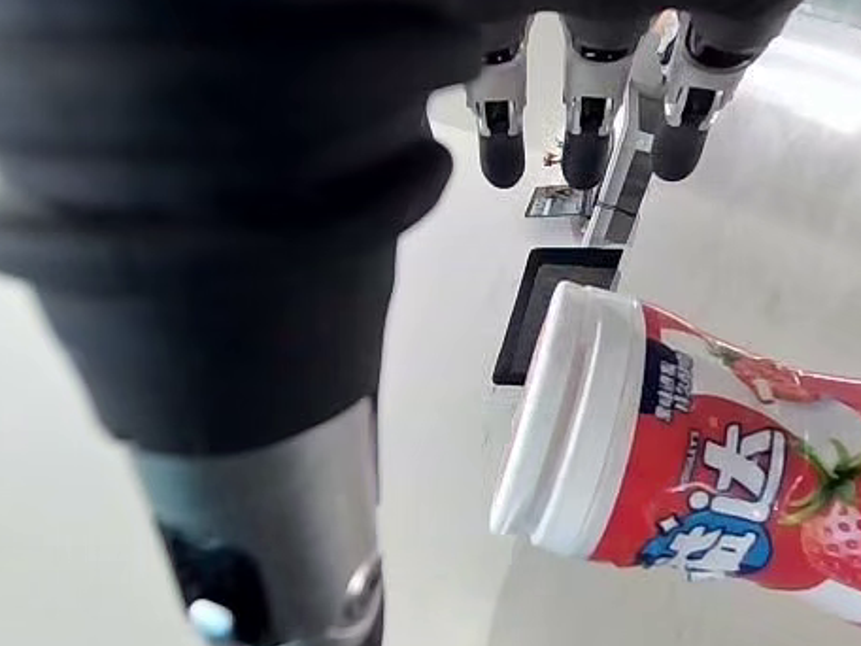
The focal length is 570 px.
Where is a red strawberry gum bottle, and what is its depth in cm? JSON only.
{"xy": [682, 452], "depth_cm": 12.5}
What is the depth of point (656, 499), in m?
0.124
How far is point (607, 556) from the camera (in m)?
0.132
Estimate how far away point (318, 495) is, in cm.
7.0
